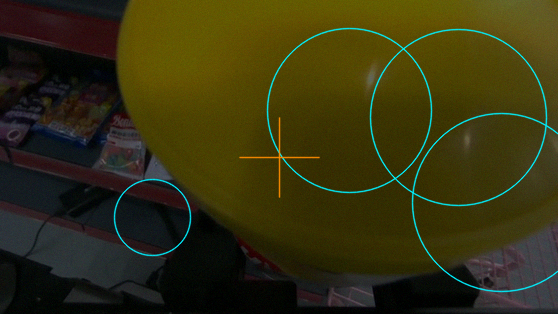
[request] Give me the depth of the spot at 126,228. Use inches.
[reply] Its depth is about 40.5 in.
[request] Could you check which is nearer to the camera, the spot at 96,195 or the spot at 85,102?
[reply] It's the spot at 85,102.
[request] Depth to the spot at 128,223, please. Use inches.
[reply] It's 40.9 in away.
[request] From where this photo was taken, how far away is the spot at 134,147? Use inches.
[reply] Maybe 27.2 in.
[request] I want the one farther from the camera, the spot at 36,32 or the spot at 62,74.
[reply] That's the spot at 62,74.
